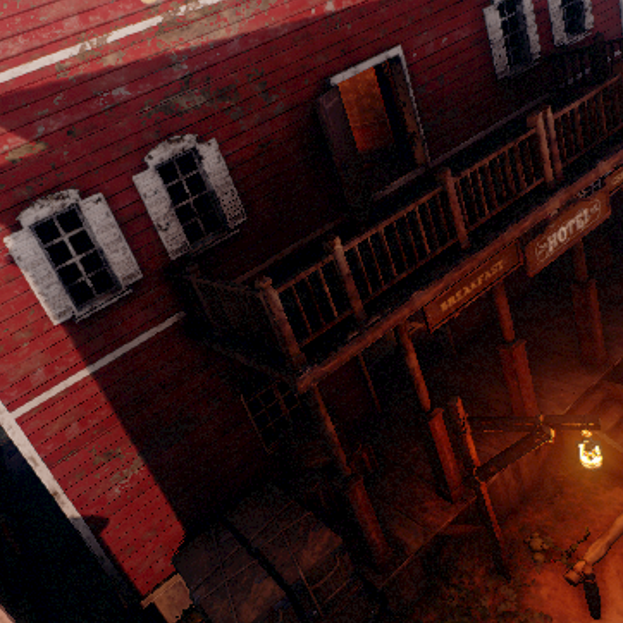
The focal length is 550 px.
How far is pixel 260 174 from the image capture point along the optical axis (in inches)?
360

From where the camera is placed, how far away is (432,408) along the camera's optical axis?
8.39 meters

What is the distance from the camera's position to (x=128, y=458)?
8.49 meters

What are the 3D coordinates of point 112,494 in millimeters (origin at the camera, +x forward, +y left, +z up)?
(8431, 3217, -2942)

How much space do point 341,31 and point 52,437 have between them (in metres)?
8.15

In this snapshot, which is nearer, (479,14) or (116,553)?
(116,553)

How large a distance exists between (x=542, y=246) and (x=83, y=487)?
773 centimetres

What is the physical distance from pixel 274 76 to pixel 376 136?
16.1 feet

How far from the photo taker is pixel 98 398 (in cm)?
808

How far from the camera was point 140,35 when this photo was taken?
7680 millimetres

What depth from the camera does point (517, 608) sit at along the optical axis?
8.15 metres

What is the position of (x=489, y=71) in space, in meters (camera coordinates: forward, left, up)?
(11.89, -3.54, 4.89)

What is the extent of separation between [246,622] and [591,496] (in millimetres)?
5954

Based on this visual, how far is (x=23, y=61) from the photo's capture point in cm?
686

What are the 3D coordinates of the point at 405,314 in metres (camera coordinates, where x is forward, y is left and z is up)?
(6.94, -1.10, -0.04)

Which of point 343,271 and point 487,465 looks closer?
point 343,271

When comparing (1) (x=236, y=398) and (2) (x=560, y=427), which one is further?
(1) (x=236, y=398)

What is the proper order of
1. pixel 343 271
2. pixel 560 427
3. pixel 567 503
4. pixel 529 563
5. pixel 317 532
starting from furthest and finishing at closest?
1. pixel 567 503
2. pixel 529 563
3. pixel 317 532
4. pixel 560 427
5. pixel 343 271

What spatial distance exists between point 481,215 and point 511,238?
53 centimetres

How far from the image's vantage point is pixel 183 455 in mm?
9080

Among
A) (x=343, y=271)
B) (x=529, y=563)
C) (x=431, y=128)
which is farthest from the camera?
(x=431, y=128)

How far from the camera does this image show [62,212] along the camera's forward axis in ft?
24.3

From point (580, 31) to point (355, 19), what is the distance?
6.58m
